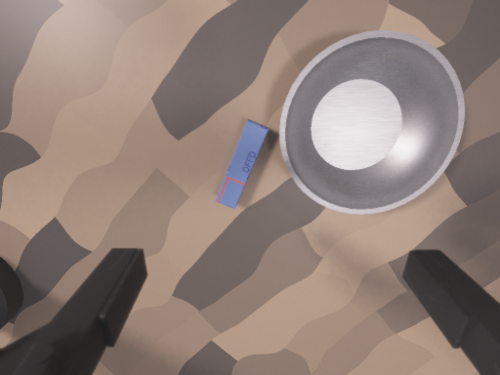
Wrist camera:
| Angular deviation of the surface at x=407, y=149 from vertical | 54° |
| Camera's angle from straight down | 18° |
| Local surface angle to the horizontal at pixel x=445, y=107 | 69° |
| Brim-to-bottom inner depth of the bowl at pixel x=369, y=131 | 0.027 m |
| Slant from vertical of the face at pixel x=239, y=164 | 90° |
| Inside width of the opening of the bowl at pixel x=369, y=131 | 0.102 m |
